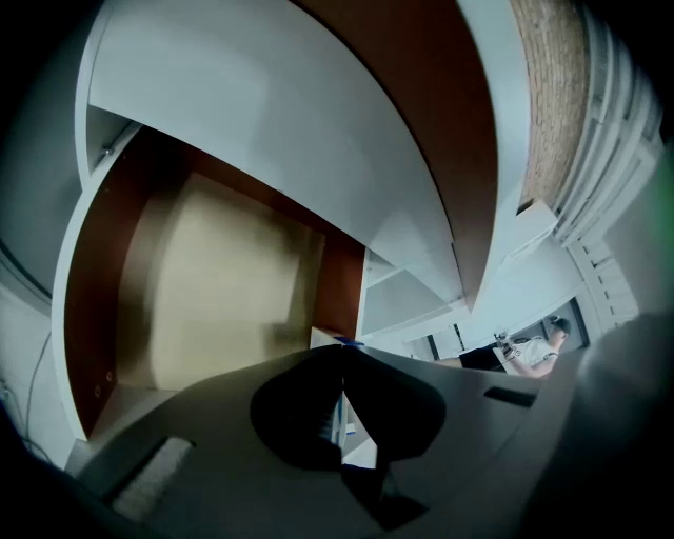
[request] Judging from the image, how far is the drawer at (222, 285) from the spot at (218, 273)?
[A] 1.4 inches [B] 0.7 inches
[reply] [B]
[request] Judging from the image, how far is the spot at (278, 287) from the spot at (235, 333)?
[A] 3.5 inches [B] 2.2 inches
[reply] [A]
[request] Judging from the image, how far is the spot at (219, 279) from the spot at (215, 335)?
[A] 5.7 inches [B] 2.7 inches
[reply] [B]
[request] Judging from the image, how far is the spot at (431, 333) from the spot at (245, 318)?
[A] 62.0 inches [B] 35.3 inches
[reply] [A]
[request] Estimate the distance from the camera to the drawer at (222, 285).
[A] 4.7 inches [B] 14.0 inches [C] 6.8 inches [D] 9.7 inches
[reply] [C]
